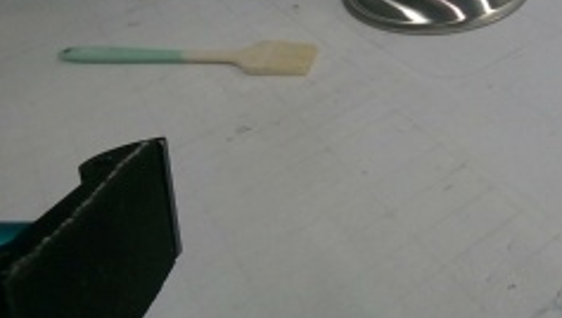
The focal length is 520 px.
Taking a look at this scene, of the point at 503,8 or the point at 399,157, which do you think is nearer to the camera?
the point at 399,157

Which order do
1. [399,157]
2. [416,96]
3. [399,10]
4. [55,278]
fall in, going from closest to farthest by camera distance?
[55,278] < [399,157] < [416,96] < [399,10]

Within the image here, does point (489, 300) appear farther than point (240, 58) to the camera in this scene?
No

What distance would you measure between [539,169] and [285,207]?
12.7cm

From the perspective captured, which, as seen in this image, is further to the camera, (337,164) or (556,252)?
(337,164)

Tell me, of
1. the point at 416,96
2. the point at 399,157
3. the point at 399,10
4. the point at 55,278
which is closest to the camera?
the point at 55,278

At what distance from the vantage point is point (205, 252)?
25.2cm

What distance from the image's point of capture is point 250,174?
0.28 metres

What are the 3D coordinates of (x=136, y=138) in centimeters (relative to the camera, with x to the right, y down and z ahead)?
(-8.5, -1.3, 32.8)

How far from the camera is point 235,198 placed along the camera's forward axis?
27.2cm

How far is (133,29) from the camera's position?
43.5 cm

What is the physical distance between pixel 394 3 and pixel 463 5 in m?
0.05

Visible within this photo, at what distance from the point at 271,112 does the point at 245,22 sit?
0.12 m

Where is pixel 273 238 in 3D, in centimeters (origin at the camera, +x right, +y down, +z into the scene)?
(-0.2, 3.7, 24.8)

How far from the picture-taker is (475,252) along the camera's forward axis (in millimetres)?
215

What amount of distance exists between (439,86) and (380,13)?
0.09 m

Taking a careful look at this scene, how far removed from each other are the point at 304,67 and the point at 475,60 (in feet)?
0.36

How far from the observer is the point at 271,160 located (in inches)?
11.28

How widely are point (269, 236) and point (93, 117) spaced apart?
167 mm

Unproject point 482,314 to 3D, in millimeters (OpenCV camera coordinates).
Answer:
(79, 61, 195)

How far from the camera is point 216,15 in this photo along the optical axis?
423 millimetres

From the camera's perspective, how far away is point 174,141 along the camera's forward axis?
0.32 m

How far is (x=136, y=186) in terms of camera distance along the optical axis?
3.28 inches
